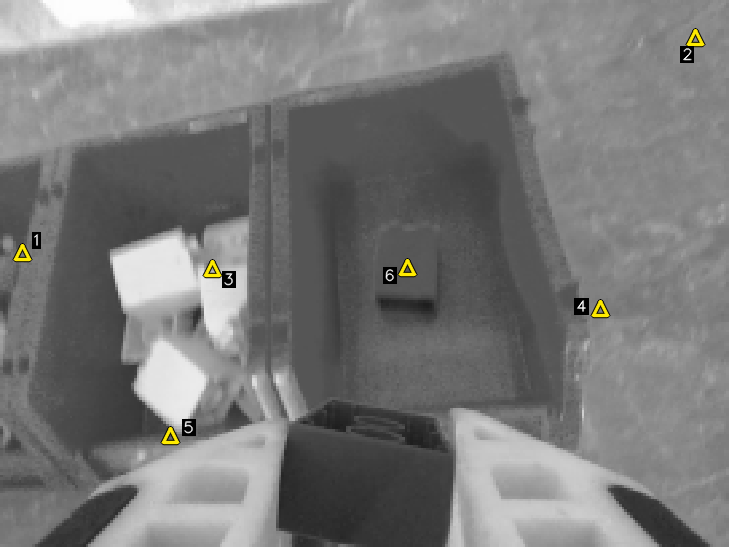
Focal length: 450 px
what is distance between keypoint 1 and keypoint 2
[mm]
around 439 mm

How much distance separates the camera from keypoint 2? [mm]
around 280 mm

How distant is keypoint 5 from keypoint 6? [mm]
around 140 mm

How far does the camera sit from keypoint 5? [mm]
around 210 mm

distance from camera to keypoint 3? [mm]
around 233 mm

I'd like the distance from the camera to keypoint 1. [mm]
around 266 mm

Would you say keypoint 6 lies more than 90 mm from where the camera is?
yes

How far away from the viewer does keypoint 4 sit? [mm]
around 235 mm

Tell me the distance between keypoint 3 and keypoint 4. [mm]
around 206 mm

